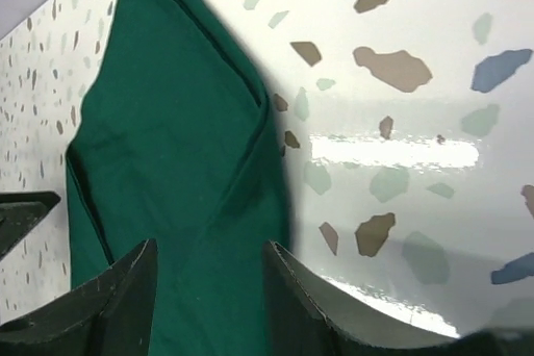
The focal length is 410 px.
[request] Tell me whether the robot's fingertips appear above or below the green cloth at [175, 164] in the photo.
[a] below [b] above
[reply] a
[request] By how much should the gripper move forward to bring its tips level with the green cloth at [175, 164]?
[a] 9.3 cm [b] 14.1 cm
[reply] a
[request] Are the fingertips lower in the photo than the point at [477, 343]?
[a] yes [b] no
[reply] b
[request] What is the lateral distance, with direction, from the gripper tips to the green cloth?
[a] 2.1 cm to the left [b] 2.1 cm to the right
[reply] a
